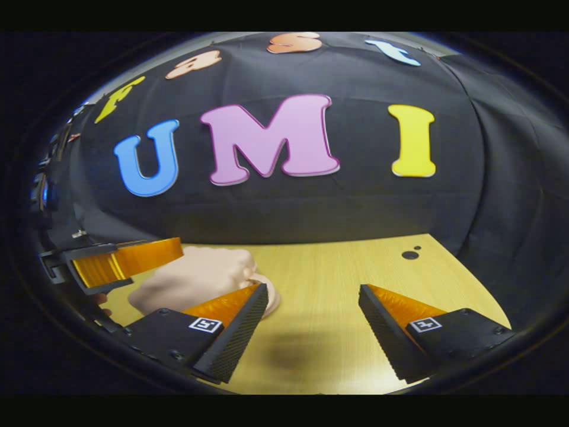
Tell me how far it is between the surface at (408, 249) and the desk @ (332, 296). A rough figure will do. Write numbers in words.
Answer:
thirty-two centimetres
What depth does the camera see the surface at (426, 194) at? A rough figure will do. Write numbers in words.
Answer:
forty-five centimetres
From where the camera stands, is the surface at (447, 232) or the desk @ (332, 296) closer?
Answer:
the desk @ (332, 296)
